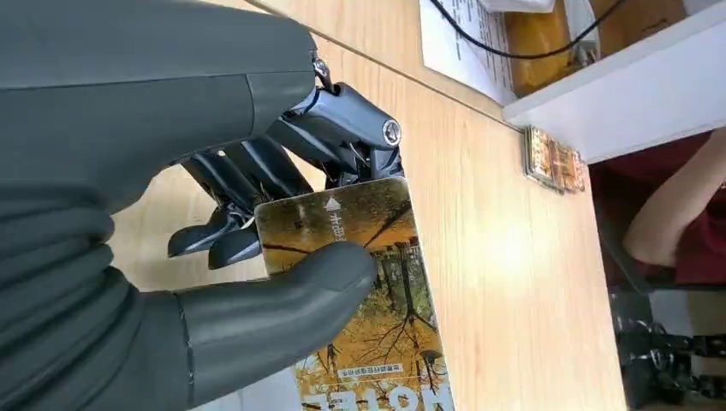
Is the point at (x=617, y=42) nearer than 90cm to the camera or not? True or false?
True

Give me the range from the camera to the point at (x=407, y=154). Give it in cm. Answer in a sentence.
Measured from the camera, the point at (x=407, y=154) is 31.2cm away.

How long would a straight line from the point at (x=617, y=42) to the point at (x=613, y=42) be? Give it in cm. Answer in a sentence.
The estimated distance from the point at (x=613, y=42) to the point at (x=617, y=42) is 0.4cm.

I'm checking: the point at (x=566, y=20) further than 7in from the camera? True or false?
True

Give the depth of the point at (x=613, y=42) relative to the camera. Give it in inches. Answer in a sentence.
Relative to the camera, the point at (x=613, y=42) sits at a depth of 15.1in.

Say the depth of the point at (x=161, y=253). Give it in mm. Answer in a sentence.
The point at (x=161, y=253) appears at a camera distance of 192mm.

